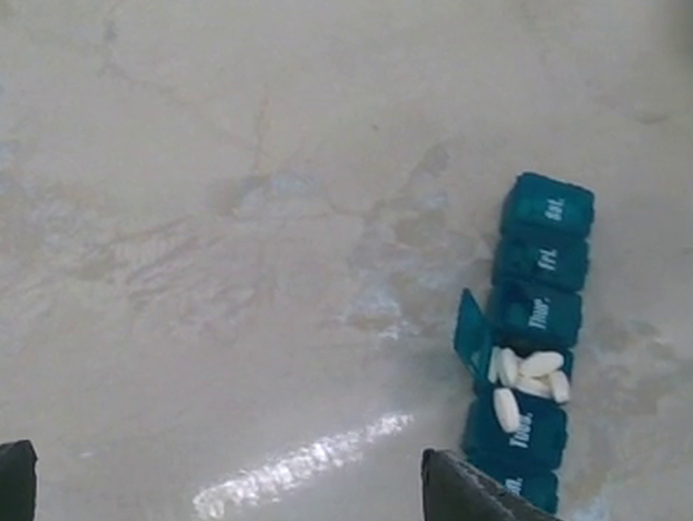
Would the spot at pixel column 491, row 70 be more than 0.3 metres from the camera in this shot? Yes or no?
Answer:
yes
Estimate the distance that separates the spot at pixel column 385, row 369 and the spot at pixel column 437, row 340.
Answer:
around 0.03 metres
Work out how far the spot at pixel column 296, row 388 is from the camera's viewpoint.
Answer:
around 0.34 metres
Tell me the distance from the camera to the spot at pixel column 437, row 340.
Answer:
around 0.36 metres
